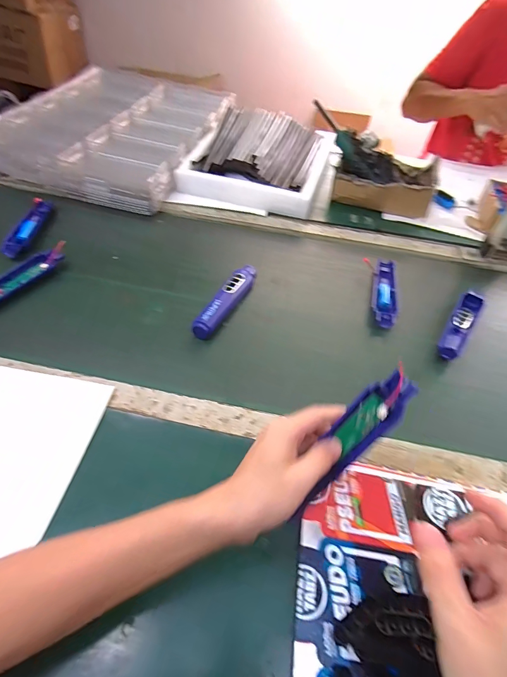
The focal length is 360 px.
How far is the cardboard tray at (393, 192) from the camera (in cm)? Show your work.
Endpoints: (332, 189), (435, 189)
True span ≈ 22.5 cm
Span in pixels = 435 - 332 = 103 px
Distance from the camera = focal length × true span / span in pixels = 360 × 22.5 / 103 = 78.6 cm
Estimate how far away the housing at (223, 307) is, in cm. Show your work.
Endpoints: (253, 267), (195, 337)
True span ≈ 14.4 cm
Span in pixels = √((253 - 195)² + (337 - 267)²) = 91 px
Distance from the camera = focal length × true span / span in pixels = 360 × 14.4 / 91 = 57.0 cm
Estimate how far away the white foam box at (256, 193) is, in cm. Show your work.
Endpoints: (174, 173), (331, 181)
True span ≈ 36.8 cm
Span in pixels = √((331 - 174)² + (181 - 173)²) = 157 px
Distance from the camera = focal length × true span / span in pixels = 360 × 36.8 / 157 = 84.4 cm
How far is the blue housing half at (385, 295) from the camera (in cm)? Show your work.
Endpoints: (384, 261), (384, 329)
True span ≈ 11.5 cm
Span in pixels = 329 - 261 = 68 px
Distance from the camera = focal length × true span / span in pixels = 360 × 11.5 / 68 = 60.9 cm
